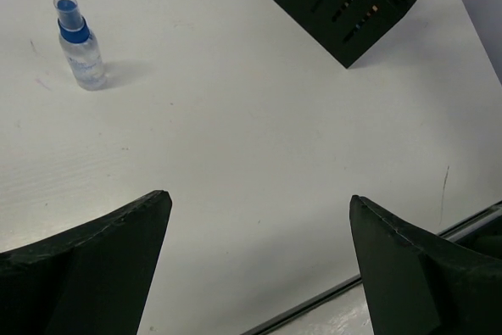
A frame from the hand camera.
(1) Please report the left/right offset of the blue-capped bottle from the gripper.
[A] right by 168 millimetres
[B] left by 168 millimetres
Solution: [B] left by 168 millimetres
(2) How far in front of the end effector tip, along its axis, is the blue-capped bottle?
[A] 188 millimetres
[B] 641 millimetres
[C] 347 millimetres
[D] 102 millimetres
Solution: [A] 188 millimetres
